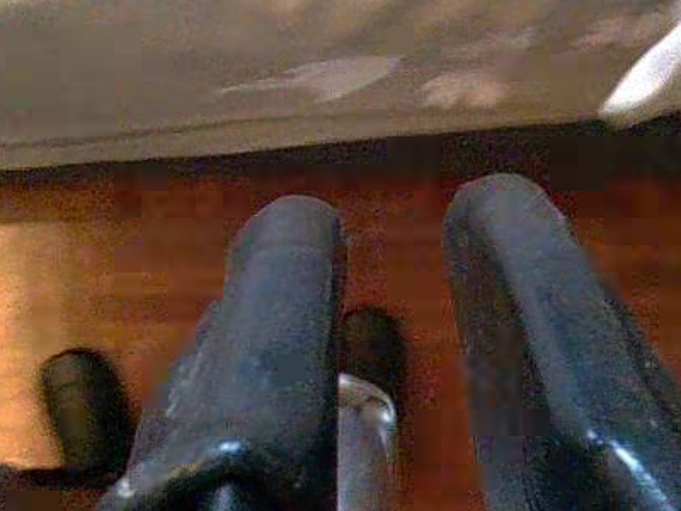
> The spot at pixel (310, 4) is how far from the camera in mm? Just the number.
297
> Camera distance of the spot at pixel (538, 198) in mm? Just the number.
89
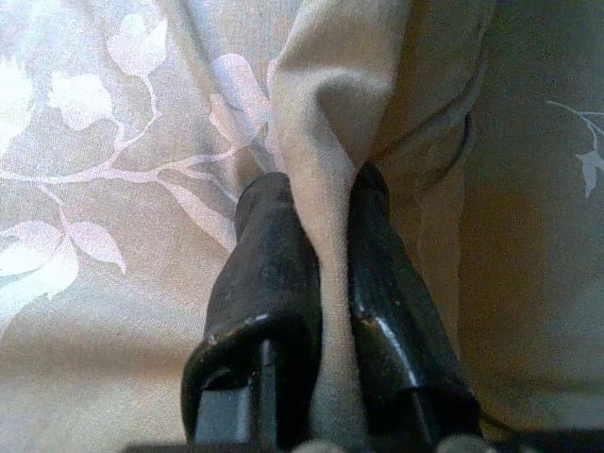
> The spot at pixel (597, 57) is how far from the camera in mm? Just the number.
185
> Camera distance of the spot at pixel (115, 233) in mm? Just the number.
98
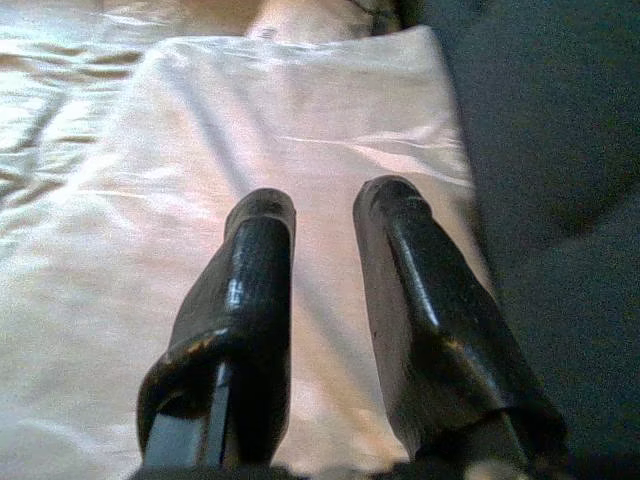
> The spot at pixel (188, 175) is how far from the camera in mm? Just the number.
332
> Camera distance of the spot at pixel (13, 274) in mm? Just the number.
286
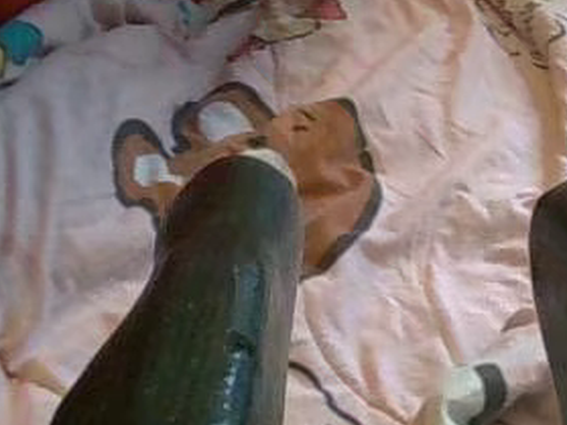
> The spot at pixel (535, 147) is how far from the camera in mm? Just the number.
622
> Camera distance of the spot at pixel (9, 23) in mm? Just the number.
579
